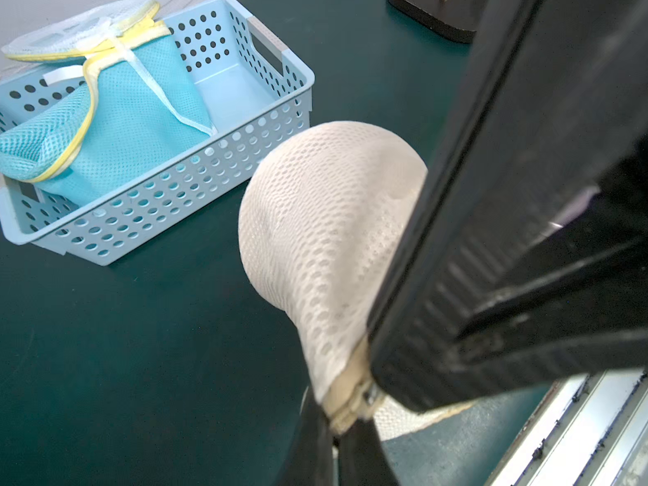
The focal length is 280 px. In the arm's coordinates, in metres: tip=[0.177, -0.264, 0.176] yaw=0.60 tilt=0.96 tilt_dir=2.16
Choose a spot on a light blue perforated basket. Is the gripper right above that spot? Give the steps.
Light blue perforated basket: pixel (254, 91)
Where the gripper would land: (333, 388)
Offset right in the image ≈ -0.114 m
Offset up in the image ≈ 0.349 m
Image right, in the arm's axes = (cos(yaw), sin(yaw)) = (cos(0.60), sin(0.60)) = (0.825, 0.565)
Image up, in the arm's axes = (-sin(yaw), cos(yaw)) = (-0.565, 0.825)
Move = offset right × image right + offset up × image up = -0.114 × (0.825, 0.565) + 0.349 × (-0.565, 0.825) = (-0.291, 0.224) m
New position = tip + move = (0.177, -0.264) + (-0.291, 0.224) = (-0.114, -0.040) m
Distance to move = √((-0.291)² + 0.224²) = 0.367 m
Lined up (within 0.02 m)? 0.367 ≥ 0.02, so no
